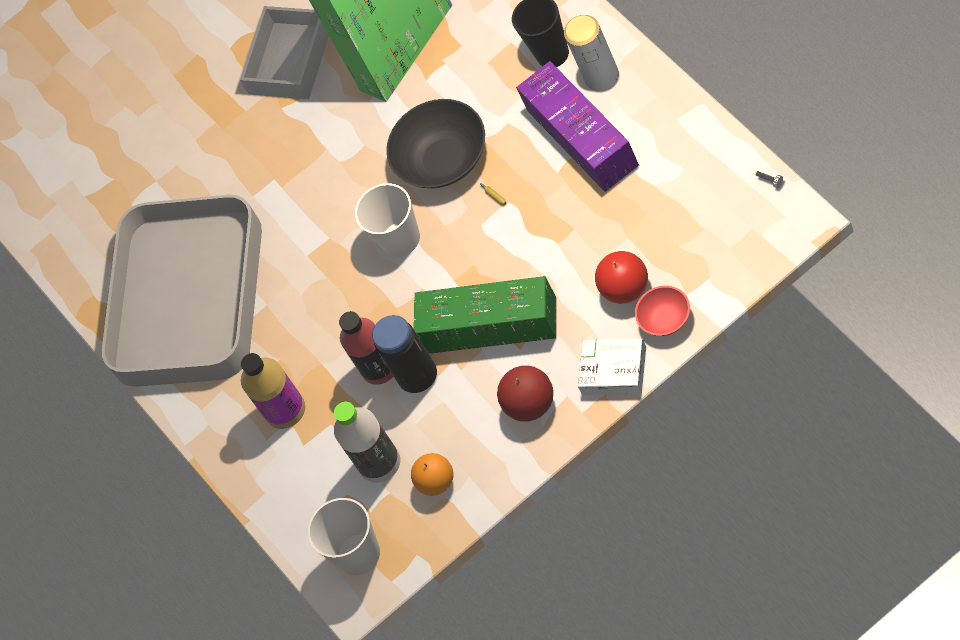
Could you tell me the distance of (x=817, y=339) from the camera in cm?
509.9

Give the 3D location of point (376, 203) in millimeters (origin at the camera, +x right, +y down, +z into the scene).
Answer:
(-152, -171, 4548)

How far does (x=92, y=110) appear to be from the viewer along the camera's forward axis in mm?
4849

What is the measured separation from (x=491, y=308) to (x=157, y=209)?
59.7 centimetres

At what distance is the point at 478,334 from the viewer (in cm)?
442.0

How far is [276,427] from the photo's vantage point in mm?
4481

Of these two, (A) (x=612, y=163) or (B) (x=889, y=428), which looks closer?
(A) (x=612, y=163)

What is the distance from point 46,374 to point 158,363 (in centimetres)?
93.7

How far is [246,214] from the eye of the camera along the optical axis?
15.329 feet

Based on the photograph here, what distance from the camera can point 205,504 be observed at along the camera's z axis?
5265mm

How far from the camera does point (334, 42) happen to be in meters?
4.606

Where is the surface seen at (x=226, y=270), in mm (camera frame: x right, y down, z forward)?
(-379, -74, 4634)

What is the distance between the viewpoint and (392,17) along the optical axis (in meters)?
4.625

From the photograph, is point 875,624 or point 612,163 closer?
point 612,163

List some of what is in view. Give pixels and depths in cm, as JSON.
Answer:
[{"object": "cup", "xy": [344, 535], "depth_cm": 435.4}, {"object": "tray", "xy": [182, 291], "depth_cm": 463.8}]

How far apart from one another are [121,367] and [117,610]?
2.444 feet

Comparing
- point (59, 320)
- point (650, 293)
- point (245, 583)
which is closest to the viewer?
point (650, 293)

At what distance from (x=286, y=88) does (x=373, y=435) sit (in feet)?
2.256
